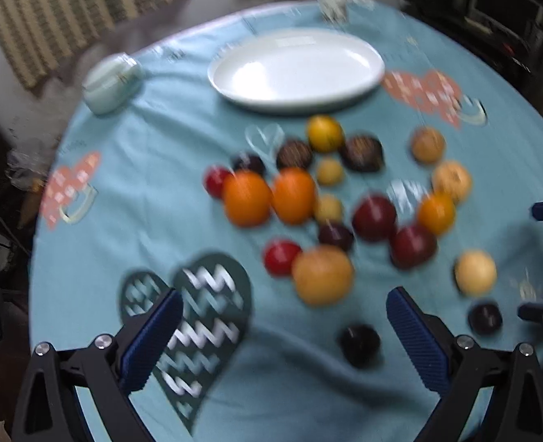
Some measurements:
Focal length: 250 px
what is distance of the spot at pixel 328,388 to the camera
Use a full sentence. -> From where the picture was taken, the spot at pixel 328,388 is about 15.2 cm away.
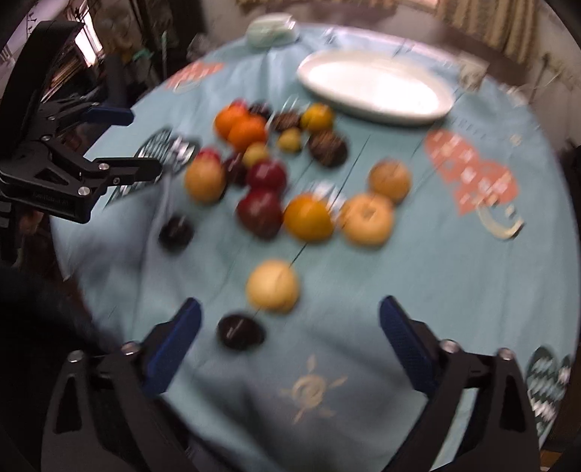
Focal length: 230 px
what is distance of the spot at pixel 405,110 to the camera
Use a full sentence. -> From where the picture was taken, the spot at pixel 405,110 is about 26.4 cm away.
